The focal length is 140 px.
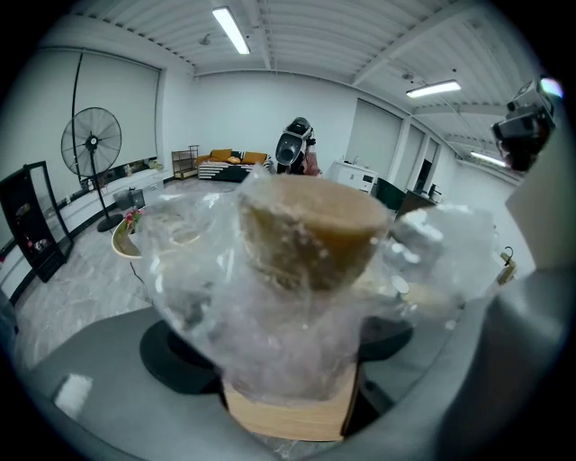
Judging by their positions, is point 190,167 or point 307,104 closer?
point 307,104

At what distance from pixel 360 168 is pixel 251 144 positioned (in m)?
2.747

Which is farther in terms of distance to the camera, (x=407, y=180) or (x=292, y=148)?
(x=407, y=180)

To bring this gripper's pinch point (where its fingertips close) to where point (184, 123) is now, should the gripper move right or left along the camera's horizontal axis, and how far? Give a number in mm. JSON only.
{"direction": "left", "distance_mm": 2549}

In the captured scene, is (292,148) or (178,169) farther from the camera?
(178,169)

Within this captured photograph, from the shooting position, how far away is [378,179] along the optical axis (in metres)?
3.280

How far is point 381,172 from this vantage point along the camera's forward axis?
11.160 feet

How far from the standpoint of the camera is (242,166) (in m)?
2.705

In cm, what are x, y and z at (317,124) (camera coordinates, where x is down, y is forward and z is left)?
(-256.4, 281.8, -74.8)

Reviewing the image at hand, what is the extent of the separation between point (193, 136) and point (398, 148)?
5.790 m

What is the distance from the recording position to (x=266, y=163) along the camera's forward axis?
2.688 meters

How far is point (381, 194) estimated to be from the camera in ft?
10.827

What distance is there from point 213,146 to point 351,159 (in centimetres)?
370.0

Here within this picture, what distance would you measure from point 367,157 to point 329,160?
3.772 feet

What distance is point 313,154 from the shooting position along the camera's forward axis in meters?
2.501

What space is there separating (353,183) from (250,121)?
295.8 cm

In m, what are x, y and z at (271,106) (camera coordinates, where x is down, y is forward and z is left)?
(-2.915, 2.577, 0.371)

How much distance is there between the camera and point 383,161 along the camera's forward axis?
325.5cm

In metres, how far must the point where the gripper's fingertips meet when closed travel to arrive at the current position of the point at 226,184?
3.043

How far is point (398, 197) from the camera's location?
9.587 ft

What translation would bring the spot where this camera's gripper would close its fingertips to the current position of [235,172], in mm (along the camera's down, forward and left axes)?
(-1288, 2635, 1140)

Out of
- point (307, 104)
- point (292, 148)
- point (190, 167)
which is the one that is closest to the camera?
point (292, 148)

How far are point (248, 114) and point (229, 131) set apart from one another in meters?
0.650

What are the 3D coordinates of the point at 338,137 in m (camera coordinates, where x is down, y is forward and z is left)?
(-2.346, 2.968, -1.333)

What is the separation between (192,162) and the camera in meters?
3.049

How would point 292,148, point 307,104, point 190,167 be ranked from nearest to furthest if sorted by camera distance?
1. point 292,148
2. point 307,104
3. point 190,167
